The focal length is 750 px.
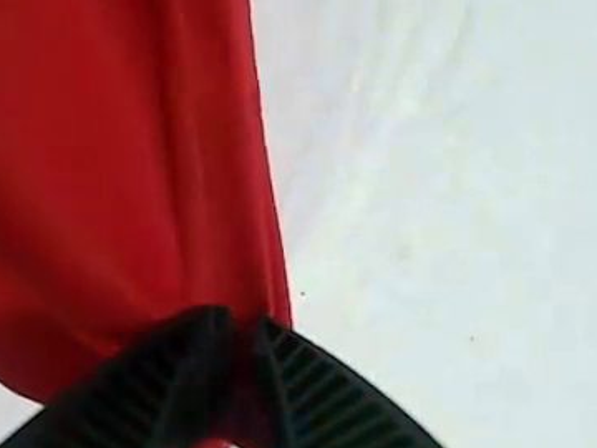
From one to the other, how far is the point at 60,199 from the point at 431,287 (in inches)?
4.48

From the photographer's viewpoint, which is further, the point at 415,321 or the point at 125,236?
the point at 415,321

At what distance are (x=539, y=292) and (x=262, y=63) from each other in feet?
0.356

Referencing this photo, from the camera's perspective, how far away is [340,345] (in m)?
0.220

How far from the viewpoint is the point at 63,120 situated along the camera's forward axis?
0.519 feet

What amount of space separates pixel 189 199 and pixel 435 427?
0.121 m

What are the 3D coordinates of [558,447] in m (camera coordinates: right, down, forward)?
(0.083, 0.072, 0.244)

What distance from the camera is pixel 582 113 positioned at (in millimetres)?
216

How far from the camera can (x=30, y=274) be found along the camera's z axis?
0.154 metres

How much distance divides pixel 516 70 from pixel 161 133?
10.4 centimetres

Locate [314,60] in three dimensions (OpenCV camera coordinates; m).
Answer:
(0.004, -0.043, 0.197)

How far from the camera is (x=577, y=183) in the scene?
22.1 centimetres

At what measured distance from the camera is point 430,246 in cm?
21.8

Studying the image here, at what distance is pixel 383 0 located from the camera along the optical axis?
197mm

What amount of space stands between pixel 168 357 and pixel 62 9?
0.276 feet

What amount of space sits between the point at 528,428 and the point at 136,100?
16.2 cm

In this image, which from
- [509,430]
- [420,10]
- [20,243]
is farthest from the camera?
[509,430]

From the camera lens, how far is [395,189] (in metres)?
0.211

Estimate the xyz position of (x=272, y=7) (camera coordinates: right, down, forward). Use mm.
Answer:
(-7, -56, 192)

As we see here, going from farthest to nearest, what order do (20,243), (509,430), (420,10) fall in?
(509,430)
(420,10)
(20,243)

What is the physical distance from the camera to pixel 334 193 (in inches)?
8.18

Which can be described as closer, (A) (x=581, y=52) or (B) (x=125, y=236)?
(B) (x=125, y=236)
